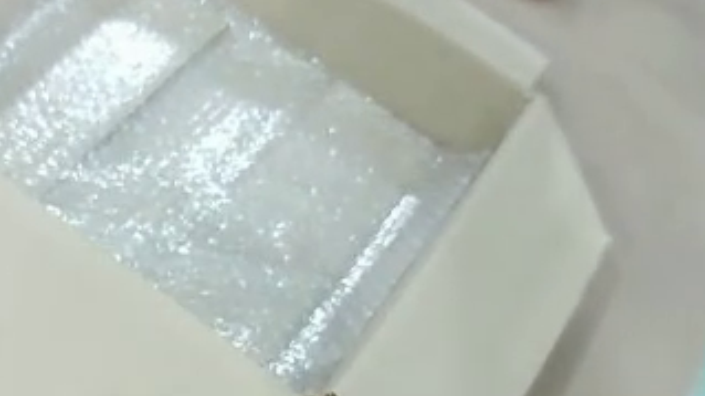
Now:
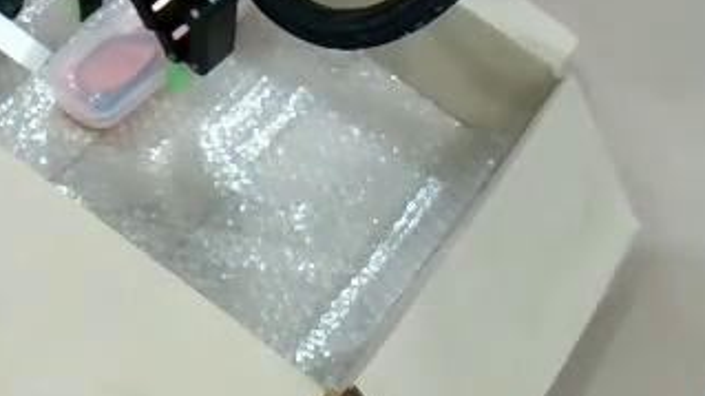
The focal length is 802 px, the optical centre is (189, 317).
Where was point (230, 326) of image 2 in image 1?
[212, 337]
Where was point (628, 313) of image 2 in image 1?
[601, 324]
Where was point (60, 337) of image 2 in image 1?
[48, 351]
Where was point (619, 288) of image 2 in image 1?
[592, 301]
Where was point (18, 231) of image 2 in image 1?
[7, 248]
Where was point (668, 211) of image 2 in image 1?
[639, 225]
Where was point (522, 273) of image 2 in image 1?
[495, 285]
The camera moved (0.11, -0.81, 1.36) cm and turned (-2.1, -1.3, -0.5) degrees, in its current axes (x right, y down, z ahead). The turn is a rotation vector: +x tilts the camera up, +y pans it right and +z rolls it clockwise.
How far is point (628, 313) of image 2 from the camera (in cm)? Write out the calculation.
Same point in image 1: (601, 324)
Lens distortion: too large to triangulate
Depth ≈ 48.8 cm
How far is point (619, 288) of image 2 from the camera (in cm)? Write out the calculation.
Same point in image 1: (592, 301)
Lens distortion: too large to triangulate
Depth ≈ 49.4 cm
